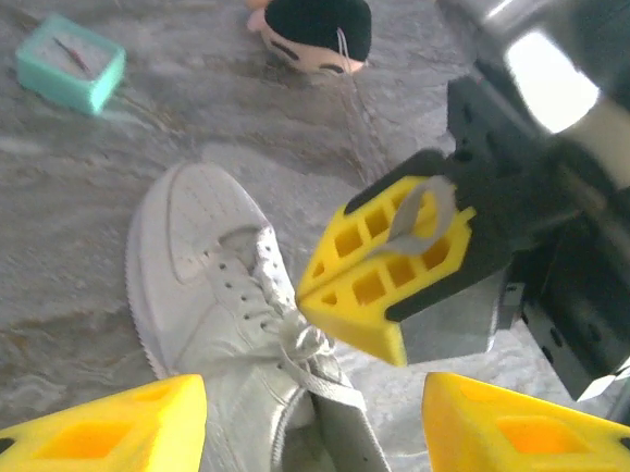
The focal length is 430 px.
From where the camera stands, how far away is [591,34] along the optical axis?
74mm

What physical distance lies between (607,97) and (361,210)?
0.257 feet

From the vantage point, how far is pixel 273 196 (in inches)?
15.08

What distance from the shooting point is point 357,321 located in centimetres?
13.2

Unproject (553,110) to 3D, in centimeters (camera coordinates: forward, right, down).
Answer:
(9.5, 5.3, -2.8)

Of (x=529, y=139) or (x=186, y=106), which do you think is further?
(x=186, y=106)

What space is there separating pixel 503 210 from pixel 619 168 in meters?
0.03

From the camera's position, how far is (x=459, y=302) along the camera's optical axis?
0.12m

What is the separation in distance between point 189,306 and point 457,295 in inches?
6.93

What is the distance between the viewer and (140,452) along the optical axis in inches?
2.43

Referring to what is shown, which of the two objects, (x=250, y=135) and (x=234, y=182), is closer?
(x=234, y=182)

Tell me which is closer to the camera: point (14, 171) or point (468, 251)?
point (468, 251)

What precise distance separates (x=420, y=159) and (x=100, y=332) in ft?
0.76

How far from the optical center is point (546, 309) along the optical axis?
0.464ft

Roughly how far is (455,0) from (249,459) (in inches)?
7.91

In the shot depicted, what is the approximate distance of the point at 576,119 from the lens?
0.09 meters

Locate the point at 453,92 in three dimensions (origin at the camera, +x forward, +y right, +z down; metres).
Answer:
(0.154, 0.050, -0.052)

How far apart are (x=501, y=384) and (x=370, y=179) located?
0.760 ft

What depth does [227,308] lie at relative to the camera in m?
0.24

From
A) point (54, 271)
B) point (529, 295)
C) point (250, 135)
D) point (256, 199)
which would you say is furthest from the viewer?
point (250, 135)

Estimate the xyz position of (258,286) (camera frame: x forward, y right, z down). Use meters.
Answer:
(0.245, -0.033, 0.029)

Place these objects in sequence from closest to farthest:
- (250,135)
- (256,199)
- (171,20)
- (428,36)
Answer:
(256,199) → (250,135) → (171,20) → (428,36)

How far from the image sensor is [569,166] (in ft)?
0.40
